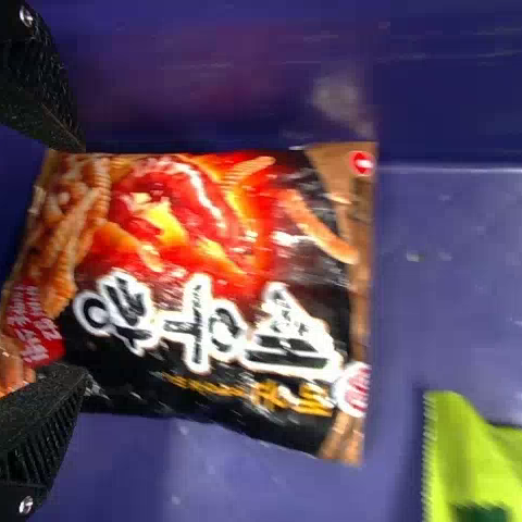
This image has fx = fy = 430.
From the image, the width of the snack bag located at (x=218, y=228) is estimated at 13.9 cm.
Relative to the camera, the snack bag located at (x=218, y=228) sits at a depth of 21.7 cm.
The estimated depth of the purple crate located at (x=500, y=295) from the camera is 22.7 cm.
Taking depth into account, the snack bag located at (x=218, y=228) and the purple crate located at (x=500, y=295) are 15.4 cm apart.
